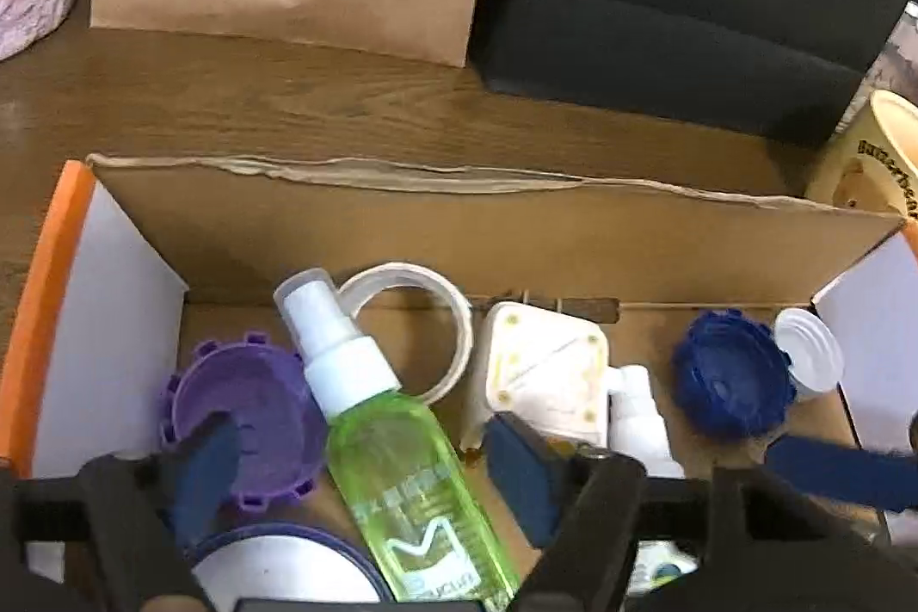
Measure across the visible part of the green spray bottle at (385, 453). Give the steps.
Actual size ≈ 3.1 cm
Edges: (334, 480), (439, 426)
Apparent size = √((439 - 334)² + (480 - 426)²) = 118 px
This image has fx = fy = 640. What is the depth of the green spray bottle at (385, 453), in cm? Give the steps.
Distance = focal length · actual size / apparent size = 640 · 3.1 / 118 = 16.8 cm
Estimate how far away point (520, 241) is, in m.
0.209
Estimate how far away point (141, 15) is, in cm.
31.8
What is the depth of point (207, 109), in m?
0.291
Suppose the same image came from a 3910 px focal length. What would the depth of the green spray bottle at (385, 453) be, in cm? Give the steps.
Distance = focal length · actual size / apparent size = 3910 · 3.1 / 118 = 102.7 cm
